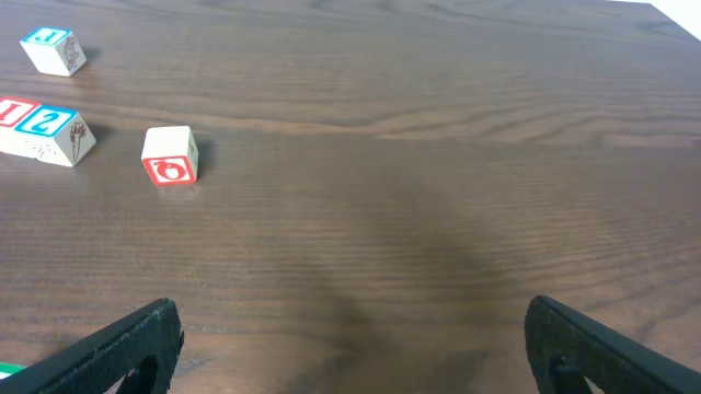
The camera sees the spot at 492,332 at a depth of 0.214 meters.
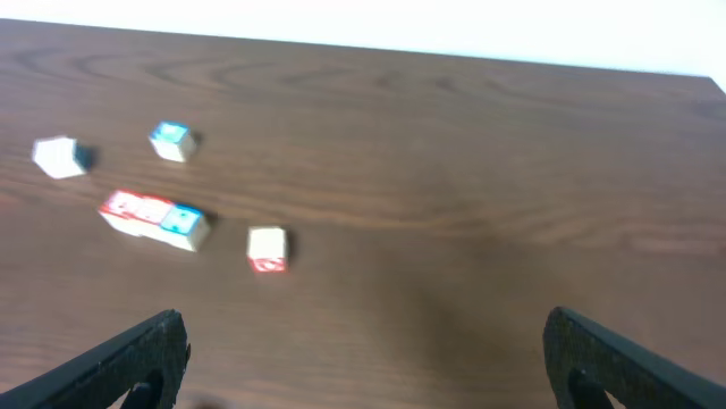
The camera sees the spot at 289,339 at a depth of 0.320 meters.
